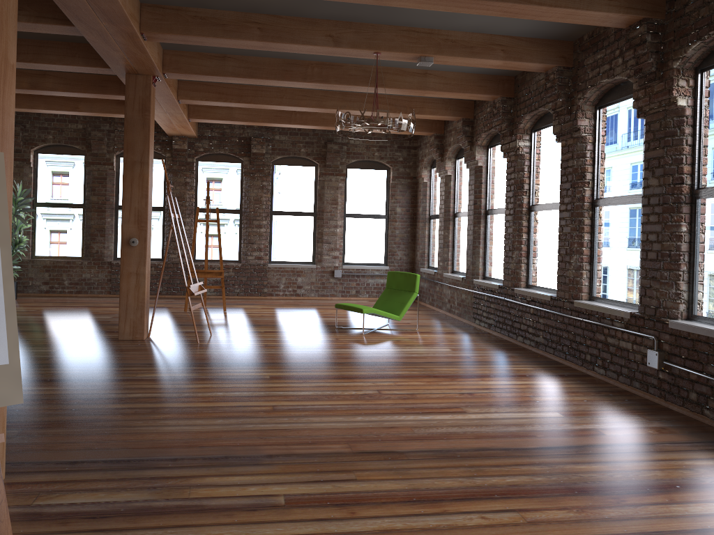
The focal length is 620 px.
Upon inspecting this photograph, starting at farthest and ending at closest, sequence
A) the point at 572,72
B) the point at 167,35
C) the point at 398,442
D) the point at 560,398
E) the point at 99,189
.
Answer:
the point at 99,189 → the point at 572,72 → the point at 167,35 → the point at 560,398 → the point at 398,442

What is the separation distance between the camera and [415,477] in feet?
10.8

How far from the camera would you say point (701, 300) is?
190 inches

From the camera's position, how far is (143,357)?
6.23 meters

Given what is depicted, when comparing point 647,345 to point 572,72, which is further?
point 572,72

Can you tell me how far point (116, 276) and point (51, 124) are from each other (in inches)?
121

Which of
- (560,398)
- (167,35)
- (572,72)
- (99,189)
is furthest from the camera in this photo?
(99,189)

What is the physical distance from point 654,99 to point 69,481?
5.00 meters

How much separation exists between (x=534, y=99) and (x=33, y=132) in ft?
29.8

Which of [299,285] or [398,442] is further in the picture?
[299,285]

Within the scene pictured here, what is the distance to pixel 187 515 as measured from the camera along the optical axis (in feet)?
9.12

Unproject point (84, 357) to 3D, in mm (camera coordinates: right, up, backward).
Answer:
(-2716, -1175, -6145)

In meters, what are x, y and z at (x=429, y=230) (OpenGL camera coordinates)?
(1.43, 0.16, -12.16)

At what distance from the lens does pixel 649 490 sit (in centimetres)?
322

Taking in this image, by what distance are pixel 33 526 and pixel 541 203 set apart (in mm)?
6361

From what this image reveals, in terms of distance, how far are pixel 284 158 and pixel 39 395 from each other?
824 cm

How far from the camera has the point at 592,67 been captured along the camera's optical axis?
20.0 ft

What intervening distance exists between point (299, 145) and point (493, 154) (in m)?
4.46

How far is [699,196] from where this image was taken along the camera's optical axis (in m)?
4.86

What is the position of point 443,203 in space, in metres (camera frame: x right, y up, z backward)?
(1.53, 0.63, -10.85)

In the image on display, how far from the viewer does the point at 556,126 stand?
6.78m

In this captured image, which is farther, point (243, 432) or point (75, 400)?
point (75, 400)

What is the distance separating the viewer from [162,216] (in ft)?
39.4
